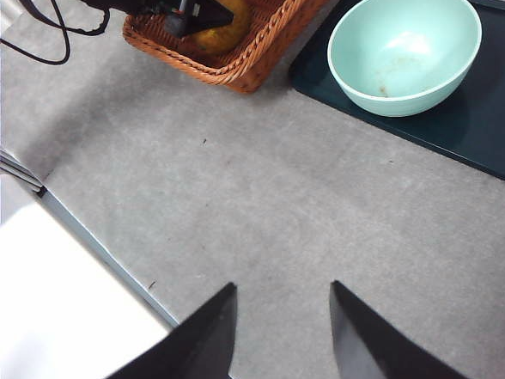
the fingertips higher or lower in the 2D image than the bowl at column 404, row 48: Lower
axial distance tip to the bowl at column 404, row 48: 0.30 metres
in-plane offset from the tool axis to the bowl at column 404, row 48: Right 0.12 metres; up 0.07 metres
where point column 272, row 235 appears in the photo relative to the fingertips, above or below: Above
